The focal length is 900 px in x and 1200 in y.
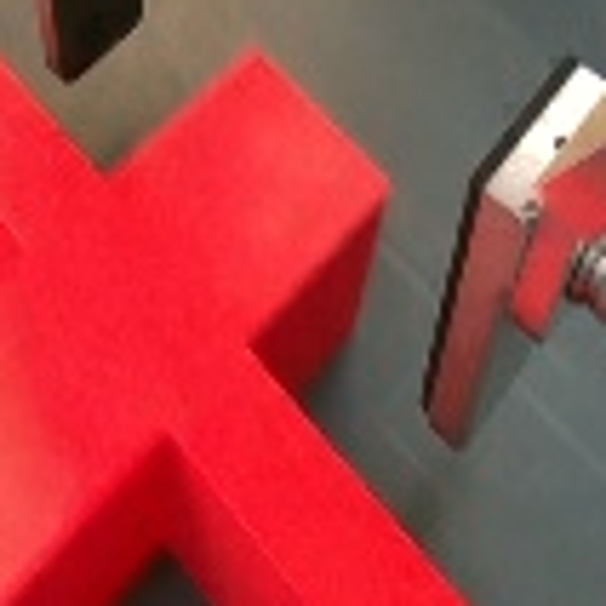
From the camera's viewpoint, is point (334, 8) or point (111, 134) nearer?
point (111, 134)

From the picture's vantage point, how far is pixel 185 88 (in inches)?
7.31

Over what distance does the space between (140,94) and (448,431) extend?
8.2 centimetres

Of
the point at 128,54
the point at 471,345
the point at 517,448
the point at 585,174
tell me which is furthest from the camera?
the point at 128,54

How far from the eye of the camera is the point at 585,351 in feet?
0.56

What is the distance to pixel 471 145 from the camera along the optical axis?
0.618 ft

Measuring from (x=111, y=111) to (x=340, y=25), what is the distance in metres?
0.05

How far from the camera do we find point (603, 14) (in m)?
0.21

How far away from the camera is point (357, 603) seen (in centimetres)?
11.1

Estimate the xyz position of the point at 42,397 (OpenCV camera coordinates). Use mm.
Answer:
(-35, 10, 118)

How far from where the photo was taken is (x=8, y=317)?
12.2 cm

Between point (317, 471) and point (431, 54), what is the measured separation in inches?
4.01

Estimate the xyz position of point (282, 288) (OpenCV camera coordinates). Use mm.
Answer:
(-3, -1, 130)

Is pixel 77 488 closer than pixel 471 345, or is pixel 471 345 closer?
pixel 77 488

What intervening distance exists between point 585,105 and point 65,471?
0.254 feet

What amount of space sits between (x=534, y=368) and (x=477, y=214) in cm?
5.3

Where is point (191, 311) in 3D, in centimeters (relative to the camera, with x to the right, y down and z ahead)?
(-1.6, 0.1, 12.7)

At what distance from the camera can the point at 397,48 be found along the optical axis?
7.80 inches

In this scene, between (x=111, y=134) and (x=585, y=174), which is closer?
(x=585, y=174)

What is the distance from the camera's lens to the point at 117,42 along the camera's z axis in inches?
7.38

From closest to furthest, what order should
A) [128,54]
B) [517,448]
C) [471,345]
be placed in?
[471,345] < [517,448] < [128,54]

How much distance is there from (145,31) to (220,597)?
3.90 inches

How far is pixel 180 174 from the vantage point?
137 mm
